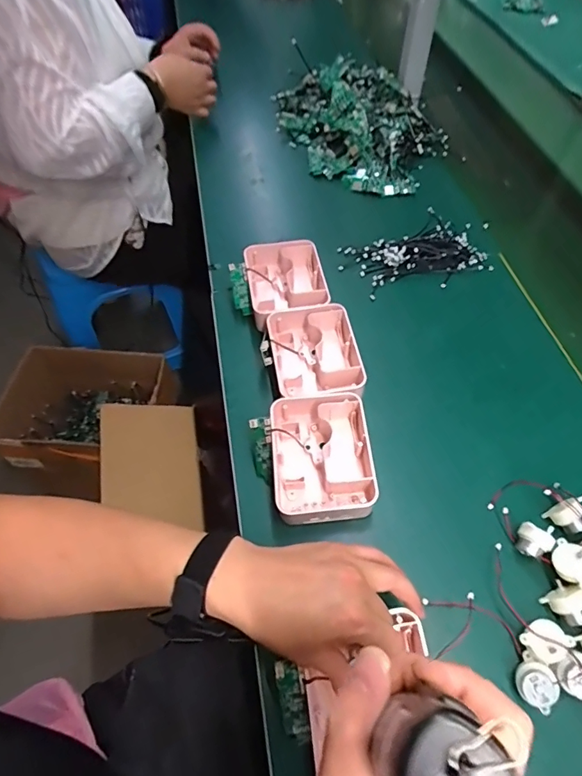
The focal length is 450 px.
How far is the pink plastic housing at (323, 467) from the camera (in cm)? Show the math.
Endpoints: (323, 396), (323, 523)
True span ≈ 13.2 cm
Span in the image = 523 − 396 = 127 px
Distance = focal length × true span / span in the image = 450 × 13.2 / 127 = 46.8 cm
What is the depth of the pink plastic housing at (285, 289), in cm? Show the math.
Endpoints: (245, 248), (264, 329)
True span ≈ 11.4 cm
Span in the image = √((264 − 245)² + (329 − 248)²) = 83 px
Distance = focal length × true span / span in the image = 450 × 11.4 / 83 = 61.8 cm
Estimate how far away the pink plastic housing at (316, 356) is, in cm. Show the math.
Endpoints: (271, 350), (359, 350)
True span ≈ 10.6 cm
Span in the image = 359 − 271 = 88 px
Distance = focal length × true span / span in the image = 450 × 10.6 / 88 = 54.2 cm
